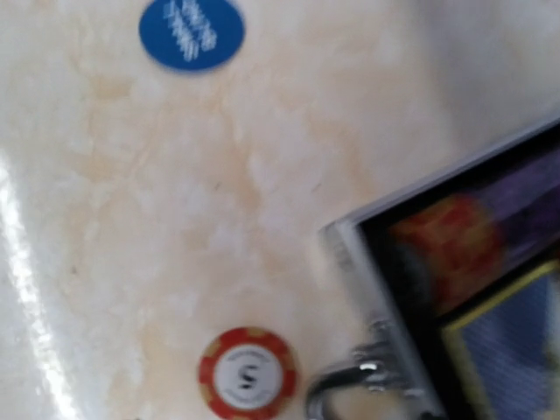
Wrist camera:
The distance from the camera to the round blue button seen at (192, 31) comes out to 20 centimeters.
The distance from the camera to point (508, 316) comes out to 17 centimeters.
distance from point (249, 113) to the round blue button seen at (192, 31) is roughly 5 centimeters
